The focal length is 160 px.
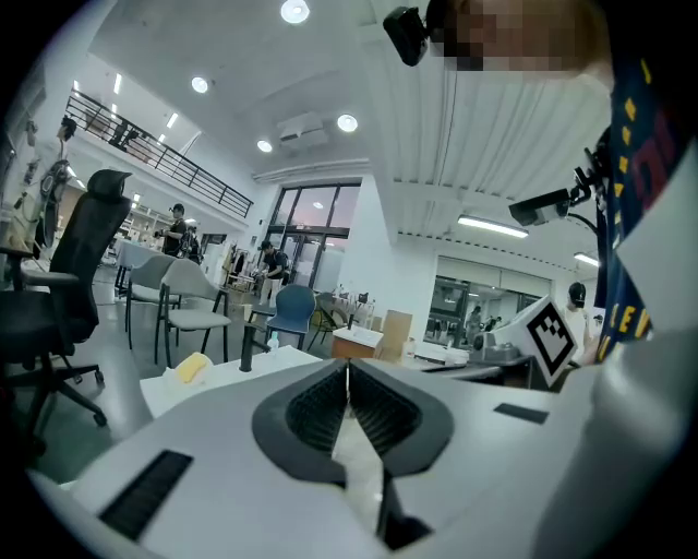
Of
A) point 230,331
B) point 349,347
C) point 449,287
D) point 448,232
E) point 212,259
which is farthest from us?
point 212,259

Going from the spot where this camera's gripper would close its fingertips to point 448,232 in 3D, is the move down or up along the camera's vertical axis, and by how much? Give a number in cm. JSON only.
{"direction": "up", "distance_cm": 85.5}

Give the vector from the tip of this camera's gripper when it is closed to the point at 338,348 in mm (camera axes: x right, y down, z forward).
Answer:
(-92, 593, 1315)

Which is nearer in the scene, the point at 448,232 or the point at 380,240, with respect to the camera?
the point at 448,232

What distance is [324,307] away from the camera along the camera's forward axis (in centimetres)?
208.0

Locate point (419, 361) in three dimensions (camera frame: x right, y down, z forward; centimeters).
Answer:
(149.8, 176.5, 307.2)

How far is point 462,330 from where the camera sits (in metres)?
3.49

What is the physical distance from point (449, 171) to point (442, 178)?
0.15 meters

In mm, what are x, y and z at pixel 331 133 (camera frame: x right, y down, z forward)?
(-491, -4216, 3885)

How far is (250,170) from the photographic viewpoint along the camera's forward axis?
5.39m

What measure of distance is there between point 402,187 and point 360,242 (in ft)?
7.21

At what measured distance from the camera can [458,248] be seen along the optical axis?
3542 mm

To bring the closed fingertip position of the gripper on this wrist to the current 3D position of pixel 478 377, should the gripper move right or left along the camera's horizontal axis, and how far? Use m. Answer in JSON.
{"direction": "right", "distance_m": 0.097}

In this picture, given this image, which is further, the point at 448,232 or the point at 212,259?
the point at 212,259

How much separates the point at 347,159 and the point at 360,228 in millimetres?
2332

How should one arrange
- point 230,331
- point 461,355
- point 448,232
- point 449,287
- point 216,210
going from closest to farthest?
point 230,331
point 448,232
point 461,355
point 449,287
point 216,210

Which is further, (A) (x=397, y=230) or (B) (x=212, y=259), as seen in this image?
(B) (x=212, y=259)

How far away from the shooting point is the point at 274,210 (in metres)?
5.74

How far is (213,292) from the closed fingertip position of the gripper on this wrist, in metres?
1.48

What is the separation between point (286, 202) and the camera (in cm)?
573.2

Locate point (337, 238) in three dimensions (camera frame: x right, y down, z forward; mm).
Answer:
(-312, -1193, 4889)

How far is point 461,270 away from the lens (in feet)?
12.04

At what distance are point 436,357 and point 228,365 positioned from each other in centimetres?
401.9

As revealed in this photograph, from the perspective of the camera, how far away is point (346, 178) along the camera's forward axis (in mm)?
4824

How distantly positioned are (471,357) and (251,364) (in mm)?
658

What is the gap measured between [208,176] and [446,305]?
324.54 inches

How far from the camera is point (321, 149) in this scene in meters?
4.55
